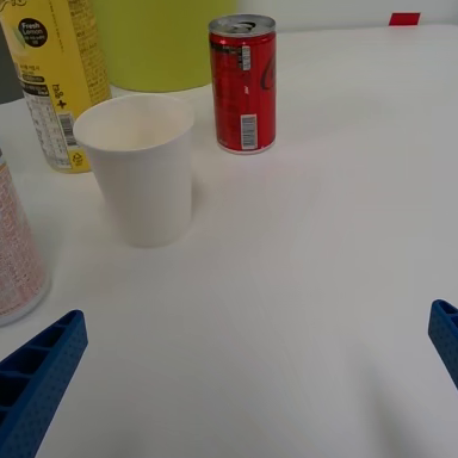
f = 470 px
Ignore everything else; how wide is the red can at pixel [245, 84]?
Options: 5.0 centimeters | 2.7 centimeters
5.0 centimeters
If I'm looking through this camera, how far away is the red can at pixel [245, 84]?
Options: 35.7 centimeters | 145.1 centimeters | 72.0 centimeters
35.7 centimeters
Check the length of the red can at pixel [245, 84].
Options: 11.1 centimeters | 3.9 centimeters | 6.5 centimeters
11.1 centimeters
